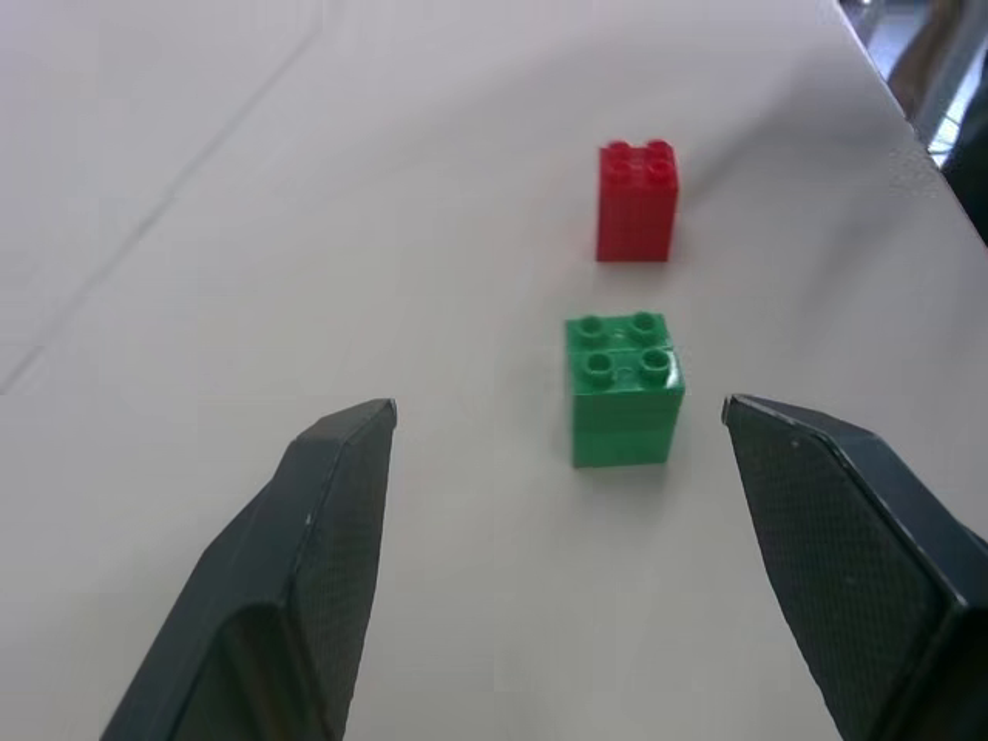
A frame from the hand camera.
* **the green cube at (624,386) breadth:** 1.3 inches
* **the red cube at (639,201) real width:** 1.2 inches
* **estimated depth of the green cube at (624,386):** 6.7 inches
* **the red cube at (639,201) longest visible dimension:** 1.8 inches
